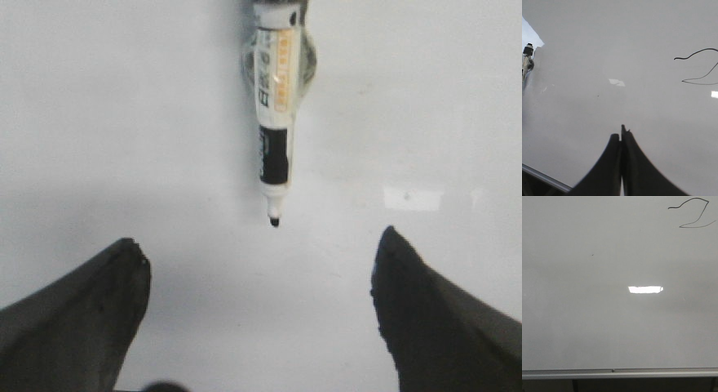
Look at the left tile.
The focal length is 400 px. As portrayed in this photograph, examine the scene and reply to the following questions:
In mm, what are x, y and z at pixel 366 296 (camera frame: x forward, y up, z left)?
(264, -78, -69)

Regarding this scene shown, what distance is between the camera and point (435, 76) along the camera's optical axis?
0.564 ft

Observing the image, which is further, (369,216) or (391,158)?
(369,216)

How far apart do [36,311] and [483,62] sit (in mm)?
178

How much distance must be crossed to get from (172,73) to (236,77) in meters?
0.028

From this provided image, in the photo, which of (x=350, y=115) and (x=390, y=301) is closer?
(x=390, y=301)

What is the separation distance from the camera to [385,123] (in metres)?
0.187

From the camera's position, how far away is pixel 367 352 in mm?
304

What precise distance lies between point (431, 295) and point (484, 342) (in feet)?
0.054

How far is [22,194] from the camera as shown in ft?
0.739

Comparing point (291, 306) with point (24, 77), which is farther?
point (291, 306)

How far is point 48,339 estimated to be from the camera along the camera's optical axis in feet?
0.232

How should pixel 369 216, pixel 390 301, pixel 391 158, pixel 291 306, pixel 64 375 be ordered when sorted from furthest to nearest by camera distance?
1. pixel 291 306
2. pixel 369 216
3. pixel 391 158
4. pixel 390 301
5. pixel 64 375

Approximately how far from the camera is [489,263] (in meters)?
0.239

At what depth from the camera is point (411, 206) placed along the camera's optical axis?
0.711 ft

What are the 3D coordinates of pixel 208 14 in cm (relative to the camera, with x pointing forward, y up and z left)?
(16.0, 6.5, 2.1)

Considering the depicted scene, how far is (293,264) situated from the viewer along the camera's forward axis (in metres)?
0.250

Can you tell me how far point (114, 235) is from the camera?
0.243 metres

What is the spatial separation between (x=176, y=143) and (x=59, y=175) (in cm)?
6.9

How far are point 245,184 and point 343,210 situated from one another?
0.056m

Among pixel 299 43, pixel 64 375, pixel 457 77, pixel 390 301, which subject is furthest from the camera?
pixel 457 77

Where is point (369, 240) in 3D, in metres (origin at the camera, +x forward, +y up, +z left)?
(0.233, -0.036, -0.063)
